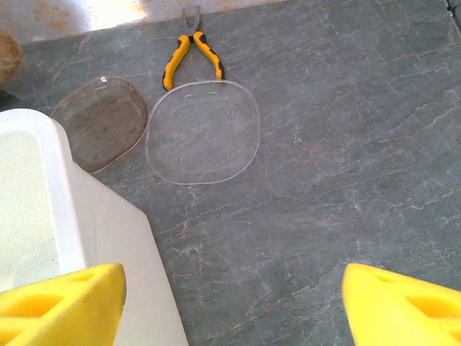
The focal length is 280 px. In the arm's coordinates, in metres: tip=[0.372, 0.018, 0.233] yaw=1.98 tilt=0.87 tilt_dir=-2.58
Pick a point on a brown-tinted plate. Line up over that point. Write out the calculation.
Brown-tinted plate: at (103, 117)
Going straight down, the gripper lands at: (271, 286)
Error right in the picture ≈ -0.229 m
Error up in the picture ≈ 0.228 m
Picture right, in the arm's axes = (cos(yaw), sin(yaw)) = (cos(1.98), sin(1.98)) = (-0.398, 0.917)
Picture up, in the arm's axes = (-sin(yaw), cos(yaw)) = (-0.917, -0.398)
Move = error right * picture right + error up * picture up = -0.229 * (-0.398, 0.917) + 0.228 * (-0.917, -0.398) = (-0.118, -0.301) m
New position = tip + move = (0.372, 0.018) + (-0.118, -0.301) = (0.254, -0.283) m
Distance to move = sqrt((-0.118)^2 + (-0.301)^2) = 0.323 m
Lined up already (within 0.02 m)? 0.323 >= 0.02, so no
